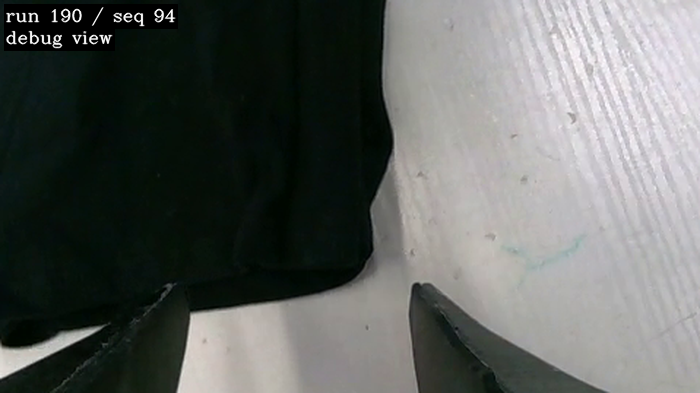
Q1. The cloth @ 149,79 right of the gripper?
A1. No.

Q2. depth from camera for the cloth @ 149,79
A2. Roughly 0.204 meters.

